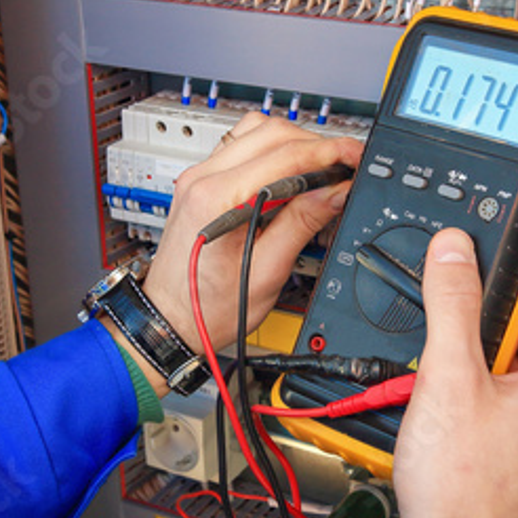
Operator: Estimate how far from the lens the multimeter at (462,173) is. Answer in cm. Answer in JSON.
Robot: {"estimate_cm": 60.6}
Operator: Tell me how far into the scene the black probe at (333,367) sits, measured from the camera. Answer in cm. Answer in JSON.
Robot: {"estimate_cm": 58.7}
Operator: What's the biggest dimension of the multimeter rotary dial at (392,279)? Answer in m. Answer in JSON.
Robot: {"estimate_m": 0.043}
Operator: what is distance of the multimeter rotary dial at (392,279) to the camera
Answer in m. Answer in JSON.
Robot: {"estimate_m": 0.600}
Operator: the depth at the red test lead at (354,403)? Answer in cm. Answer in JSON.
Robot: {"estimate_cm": 58.0}
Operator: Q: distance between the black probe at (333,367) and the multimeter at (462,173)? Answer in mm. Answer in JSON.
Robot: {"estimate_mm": 95}
